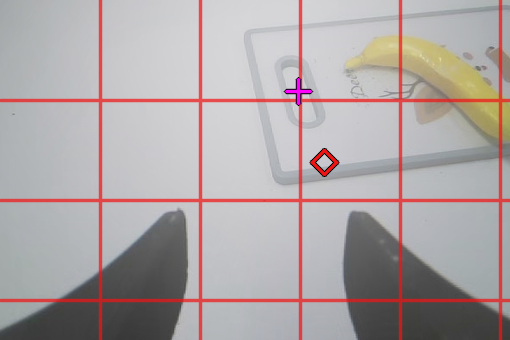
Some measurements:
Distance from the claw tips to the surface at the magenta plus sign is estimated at 14 in.
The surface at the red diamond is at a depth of 16 in.
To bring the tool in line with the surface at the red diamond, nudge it right.
